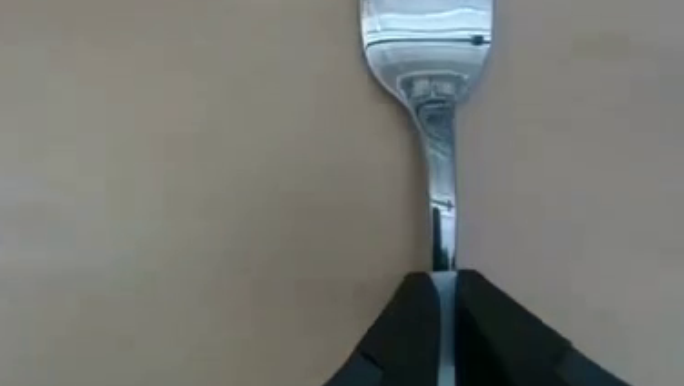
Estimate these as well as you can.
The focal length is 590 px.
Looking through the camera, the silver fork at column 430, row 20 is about 11.6 centimeters away.
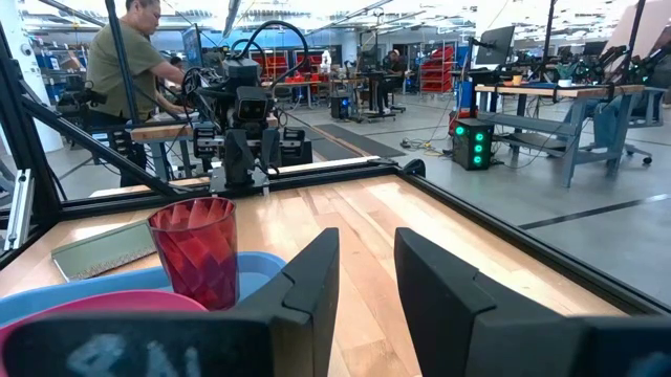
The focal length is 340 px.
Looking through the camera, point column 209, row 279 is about 34.0 centimeters away.
